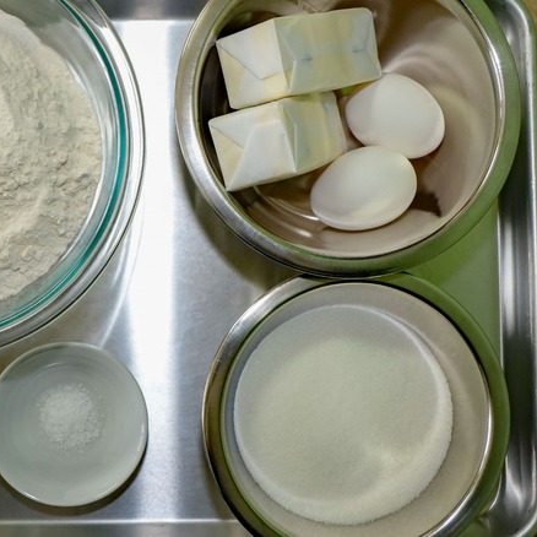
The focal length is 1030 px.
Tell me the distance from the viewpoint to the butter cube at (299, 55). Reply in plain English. The depth of the butter cube at (299, 55) is 526 millimeters.
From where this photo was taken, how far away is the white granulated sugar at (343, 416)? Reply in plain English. Looking through the camera, the white granulated sugar at (343, 416) is about 558 millimeters away.
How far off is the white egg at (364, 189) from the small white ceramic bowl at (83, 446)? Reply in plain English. The Euclidean distance from the small white ceramic bowl at (83, 446) to the white egg at (364, 189) measures 211 millimeters.
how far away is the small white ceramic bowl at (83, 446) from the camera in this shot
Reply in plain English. The camera is separated from the small white ceramic bowl at (83, 446) by 584 millimeters.
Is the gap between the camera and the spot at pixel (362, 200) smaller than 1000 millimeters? yes
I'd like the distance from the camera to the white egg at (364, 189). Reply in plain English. The depth at the white egg at (364, 189) is 539 millimeters.
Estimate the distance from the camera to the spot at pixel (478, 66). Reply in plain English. The spot at pixel (478, 66) sits 540 millimeters from the camera.
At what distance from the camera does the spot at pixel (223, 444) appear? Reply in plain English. In camera coordinates, the spot at pixel (223, 444) has a depth of 537 millimeters.
